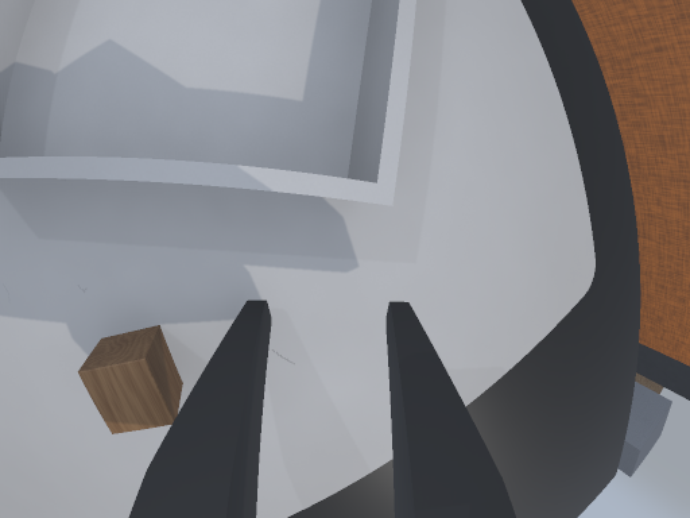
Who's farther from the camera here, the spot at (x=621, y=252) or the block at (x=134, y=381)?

The spot at (x=621, y=252).

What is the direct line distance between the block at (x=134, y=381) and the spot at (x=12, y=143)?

9.4 cm.

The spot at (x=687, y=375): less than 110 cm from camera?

No.

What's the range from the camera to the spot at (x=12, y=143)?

7.1 cm.

